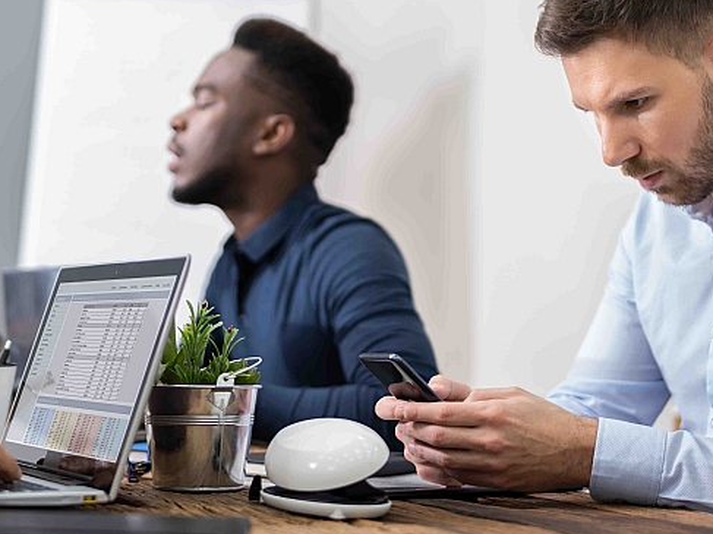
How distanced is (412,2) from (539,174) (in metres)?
0.84

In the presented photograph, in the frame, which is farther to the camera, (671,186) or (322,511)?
(671,186)

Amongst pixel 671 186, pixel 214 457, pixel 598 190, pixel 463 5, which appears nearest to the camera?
pixel 214 457

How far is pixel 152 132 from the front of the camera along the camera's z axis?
3.60m

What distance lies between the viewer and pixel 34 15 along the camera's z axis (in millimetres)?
3937

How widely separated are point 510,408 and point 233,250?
4.60 ft

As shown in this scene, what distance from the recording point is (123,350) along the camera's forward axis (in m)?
1.16

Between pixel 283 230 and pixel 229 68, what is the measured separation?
22.2 inches

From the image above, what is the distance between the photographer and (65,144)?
359 centimetres

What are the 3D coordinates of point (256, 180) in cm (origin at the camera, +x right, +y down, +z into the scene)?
(-23, -20, 267)

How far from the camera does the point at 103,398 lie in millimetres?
1153

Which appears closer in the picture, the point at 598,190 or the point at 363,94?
the point at 598,190

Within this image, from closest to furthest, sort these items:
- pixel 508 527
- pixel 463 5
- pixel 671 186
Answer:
pixel 508 527
pixel 671 186
pixel 463 5

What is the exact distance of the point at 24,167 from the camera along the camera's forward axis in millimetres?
3904

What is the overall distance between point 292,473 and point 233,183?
1.65 meters

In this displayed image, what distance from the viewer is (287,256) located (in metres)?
2.38

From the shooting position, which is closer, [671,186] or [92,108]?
[671,186]

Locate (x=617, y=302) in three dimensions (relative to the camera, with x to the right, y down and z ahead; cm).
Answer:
(38, 5, 173)

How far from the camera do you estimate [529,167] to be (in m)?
3.10

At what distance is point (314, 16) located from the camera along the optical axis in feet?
12.2

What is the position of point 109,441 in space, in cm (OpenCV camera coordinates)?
(-23, 16, 109)

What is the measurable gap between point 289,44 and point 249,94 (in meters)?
0.18

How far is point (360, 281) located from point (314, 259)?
145mm
